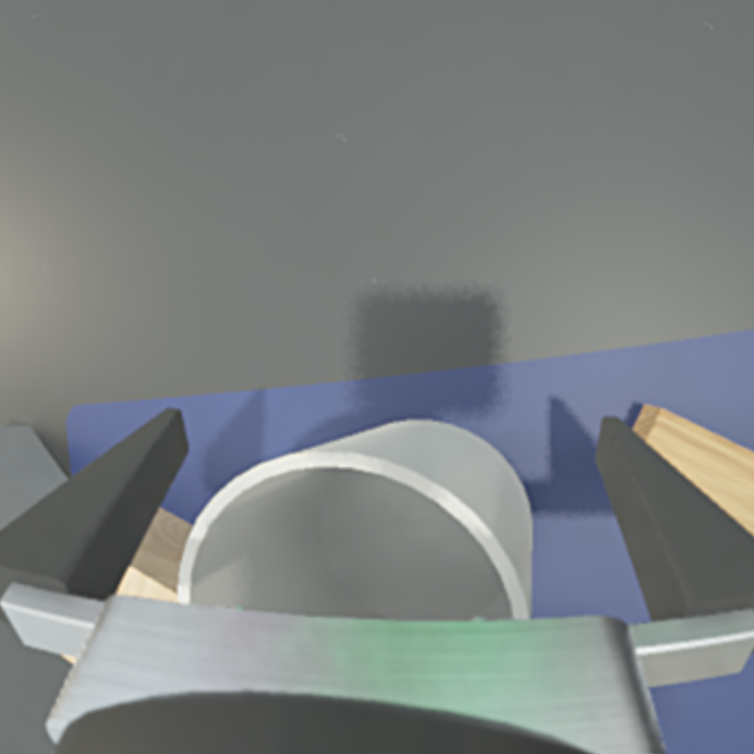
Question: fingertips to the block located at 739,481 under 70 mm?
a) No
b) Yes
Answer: a

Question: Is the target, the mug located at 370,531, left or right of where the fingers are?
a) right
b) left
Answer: b

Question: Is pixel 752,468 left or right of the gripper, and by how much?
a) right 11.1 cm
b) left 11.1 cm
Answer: a

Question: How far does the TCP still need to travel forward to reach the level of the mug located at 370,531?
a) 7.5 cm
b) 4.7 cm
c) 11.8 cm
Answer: b

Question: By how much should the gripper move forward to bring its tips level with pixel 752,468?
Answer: 1.9 cm

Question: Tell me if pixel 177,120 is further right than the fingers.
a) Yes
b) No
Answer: b

